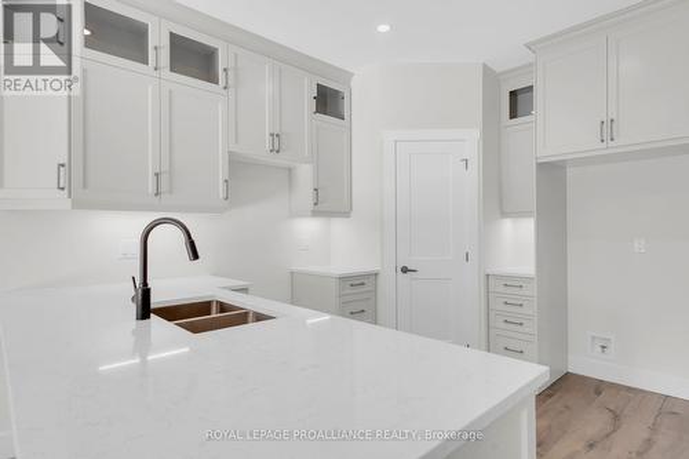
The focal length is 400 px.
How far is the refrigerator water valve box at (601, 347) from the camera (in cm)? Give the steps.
Endpoints: (590, 345), (613, 345)
True span ≈ 20.1 cm
Apparent span = 613 − 590 = 23 px
Distance from the camera = focal length × true span / apparent span = 400 × 20.1 / 23 = 349.6 cm
